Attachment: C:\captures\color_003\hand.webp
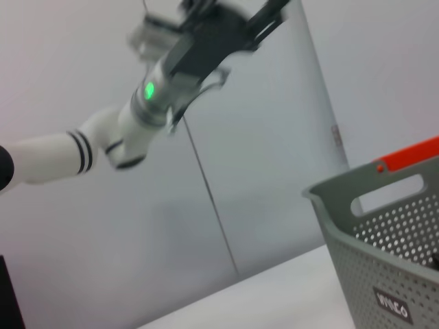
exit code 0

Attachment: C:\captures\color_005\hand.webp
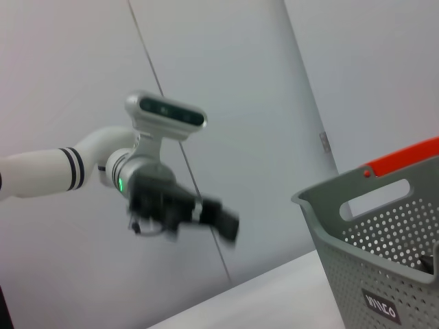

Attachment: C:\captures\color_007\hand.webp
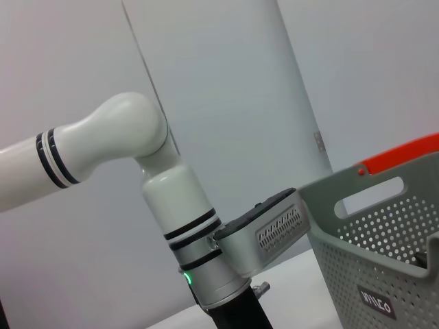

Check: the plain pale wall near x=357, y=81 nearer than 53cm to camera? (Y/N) N
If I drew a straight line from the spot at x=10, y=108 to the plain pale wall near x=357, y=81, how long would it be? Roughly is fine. about 65cm
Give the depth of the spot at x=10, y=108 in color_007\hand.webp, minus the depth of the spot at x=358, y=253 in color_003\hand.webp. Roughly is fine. 34cm
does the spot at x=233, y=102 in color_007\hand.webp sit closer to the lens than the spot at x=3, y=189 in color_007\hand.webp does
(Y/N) N
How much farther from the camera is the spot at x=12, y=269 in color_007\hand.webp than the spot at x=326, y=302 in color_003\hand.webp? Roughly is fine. 13cm
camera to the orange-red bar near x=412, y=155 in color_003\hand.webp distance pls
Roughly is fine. about 59cm
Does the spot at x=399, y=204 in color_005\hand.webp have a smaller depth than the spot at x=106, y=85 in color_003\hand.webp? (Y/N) Y
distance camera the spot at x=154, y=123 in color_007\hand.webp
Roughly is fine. about 41cm
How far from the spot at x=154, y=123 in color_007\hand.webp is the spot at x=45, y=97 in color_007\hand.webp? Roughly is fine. about 45cm
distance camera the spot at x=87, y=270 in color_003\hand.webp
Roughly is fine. about 79cm
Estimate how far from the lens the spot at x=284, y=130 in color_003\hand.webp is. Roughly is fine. about 86cm
